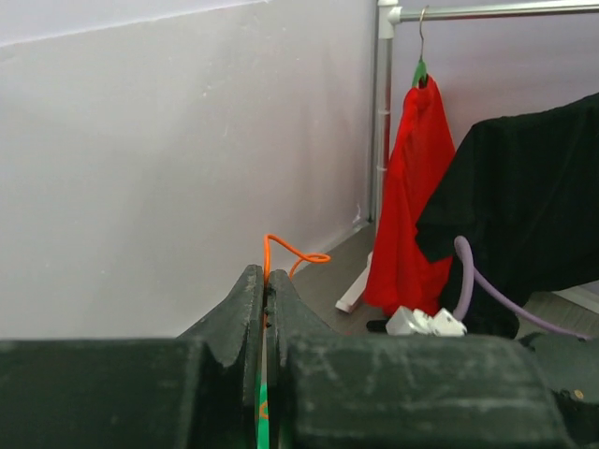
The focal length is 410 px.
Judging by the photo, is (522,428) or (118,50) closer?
(522,428)

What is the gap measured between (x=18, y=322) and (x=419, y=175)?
2.100 ft

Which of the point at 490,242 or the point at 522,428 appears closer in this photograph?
the point at 522,428

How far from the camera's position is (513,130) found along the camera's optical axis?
0.541 metres

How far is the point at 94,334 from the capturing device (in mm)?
668

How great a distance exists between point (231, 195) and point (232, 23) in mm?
302

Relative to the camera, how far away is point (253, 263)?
89.0 cm

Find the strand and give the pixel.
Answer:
(267, 256)

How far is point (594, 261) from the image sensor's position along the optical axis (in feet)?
2.417

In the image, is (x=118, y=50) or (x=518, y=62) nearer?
(x=118, y=50)

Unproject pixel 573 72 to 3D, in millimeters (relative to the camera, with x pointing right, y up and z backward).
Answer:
(456, 254, -707)

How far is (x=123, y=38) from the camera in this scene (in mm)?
550

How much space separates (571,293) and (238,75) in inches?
30.49

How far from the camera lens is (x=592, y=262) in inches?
28.97

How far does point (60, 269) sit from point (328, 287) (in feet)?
1.800

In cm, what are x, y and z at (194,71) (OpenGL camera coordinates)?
(-17.0, 24.7, -64.0)

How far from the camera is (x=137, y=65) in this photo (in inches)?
22.62

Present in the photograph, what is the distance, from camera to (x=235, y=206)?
0.798m
